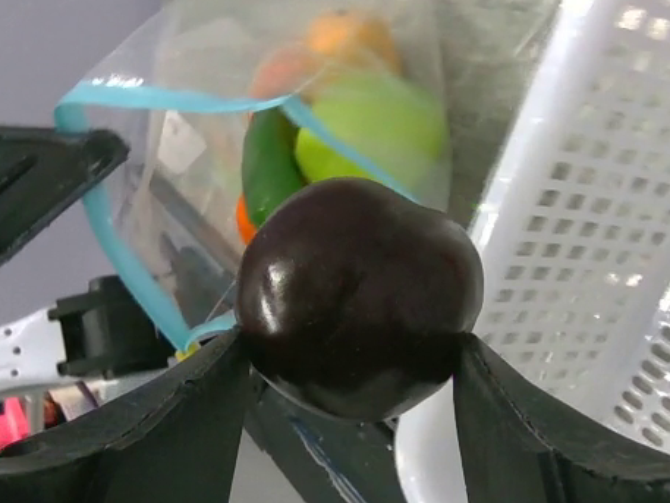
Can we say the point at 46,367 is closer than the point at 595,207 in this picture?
No

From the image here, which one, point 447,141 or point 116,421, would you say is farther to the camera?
point 447,141

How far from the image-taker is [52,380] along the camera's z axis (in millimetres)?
486

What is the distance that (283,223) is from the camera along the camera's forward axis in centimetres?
13.6

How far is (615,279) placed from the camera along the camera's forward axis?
0.239 m

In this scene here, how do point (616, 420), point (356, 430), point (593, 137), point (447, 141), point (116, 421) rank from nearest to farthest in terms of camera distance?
point (116, 421) < point (593, 137) < point (616, 420) < point (447, 141) < point (356, 430)

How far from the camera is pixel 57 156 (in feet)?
0.838

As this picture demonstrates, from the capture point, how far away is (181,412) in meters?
0.096

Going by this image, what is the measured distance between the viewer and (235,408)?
130 mm

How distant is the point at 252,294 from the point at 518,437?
7.3 cm

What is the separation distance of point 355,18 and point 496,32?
8.5 centimetres

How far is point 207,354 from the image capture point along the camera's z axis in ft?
0.407

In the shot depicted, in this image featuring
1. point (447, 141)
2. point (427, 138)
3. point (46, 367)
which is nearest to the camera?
point (427, 138)

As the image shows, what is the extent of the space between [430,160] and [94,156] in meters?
0.169

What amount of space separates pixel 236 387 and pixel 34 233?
0.166m

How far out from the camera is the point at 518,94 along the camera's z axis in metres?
0.312

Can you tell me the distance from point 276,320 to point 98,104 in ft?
0.538

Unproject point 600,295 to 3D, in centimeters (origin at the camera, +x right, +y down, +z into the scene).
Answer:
(11.4, 1.9, 24.1)

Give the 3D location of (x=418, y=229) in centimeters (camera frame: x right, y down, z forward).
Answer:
(1.9, -0.5, 13.2)

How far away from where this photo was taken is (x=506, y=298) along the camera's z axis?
21.7cm

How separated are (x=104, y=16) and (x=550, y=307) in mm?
637

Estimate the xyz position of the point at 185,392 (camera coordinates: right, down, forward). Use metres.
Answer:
(-0.026, 0.024, 0.101)

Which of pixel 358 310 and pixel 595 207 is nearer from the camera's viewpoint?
pixel 358 310
